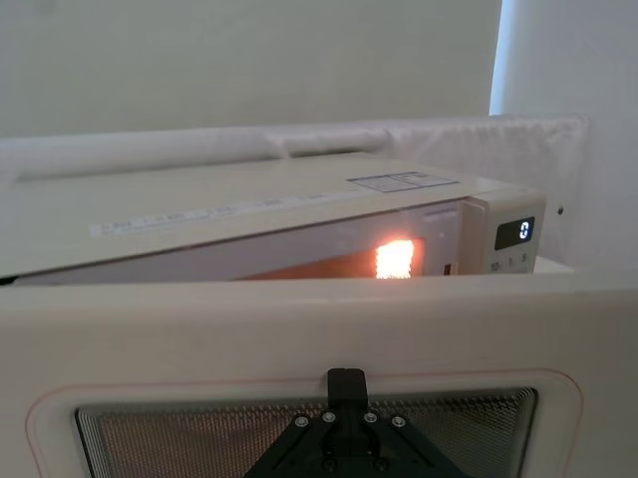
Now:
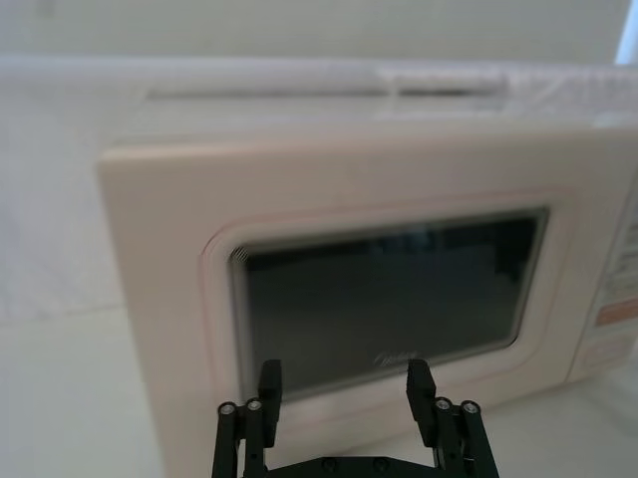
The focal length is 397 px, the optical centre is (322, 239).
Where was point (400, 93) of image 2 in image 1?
[291, 155]
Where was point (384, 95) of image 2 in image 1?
[275, 159]
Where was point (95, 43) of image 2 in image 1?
out of view
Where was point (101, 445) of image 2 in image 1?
out of view
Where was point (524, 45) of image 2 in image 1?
[408, 98]
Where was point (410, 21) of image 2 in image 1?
[299, 82]
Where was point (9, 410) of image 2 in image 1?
out of view
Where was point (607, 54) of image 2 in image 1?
[479, 102]
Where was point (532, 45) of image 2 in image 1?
[415, 97]
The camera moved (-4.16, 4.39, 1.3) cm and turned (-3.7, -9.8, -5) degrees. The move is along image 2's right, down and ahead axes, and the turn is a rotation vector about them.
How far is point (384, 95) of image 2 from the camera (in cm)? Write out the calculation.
Match in image 1: (275, 159)
Lens distortion: small
With the camera's turn undone = (275, 159) rotated by (3.7, 9.8, 5) degrees = (351, 131)
Parallax in y = 131 - 95 = 36 px
Pixels from centre = 131 - 239 = -108 px
Depth = (focal length * move down - pixels from centre * move ahead) / parallax = (397 * 4.39 - (-108) * 1.3) / 36 = (1742.83 - (-140.4)) / 36 = 1883.23 / 36 = 52.3 cm
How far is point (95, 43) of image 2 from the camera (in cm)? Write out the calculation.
Match in image 1: out of view, so can't triangulate
Depth by eye ~ 47.4 cm
